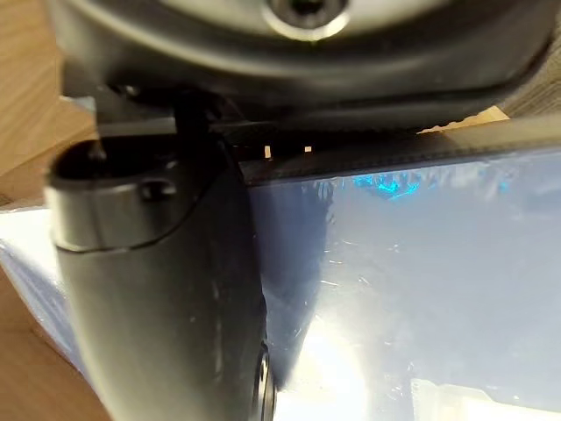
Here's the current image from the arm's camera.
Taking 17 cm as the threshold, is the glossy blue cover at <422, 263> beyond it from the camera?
No
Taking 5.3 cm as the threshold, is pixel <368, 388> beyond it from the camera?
Yes
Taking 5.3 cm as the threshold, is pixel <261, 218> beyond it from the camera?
Yes
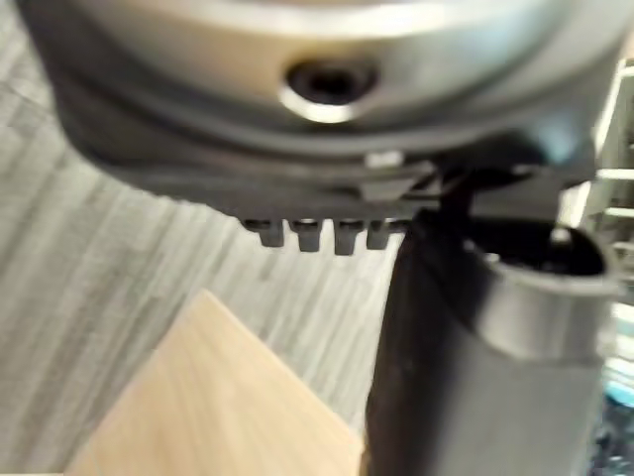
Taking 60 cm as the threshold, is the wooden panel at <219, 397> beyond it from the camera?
No
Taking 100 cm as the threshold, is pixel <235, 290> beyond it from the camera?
No
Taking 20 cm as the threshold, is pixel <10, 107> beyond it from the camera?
Yes
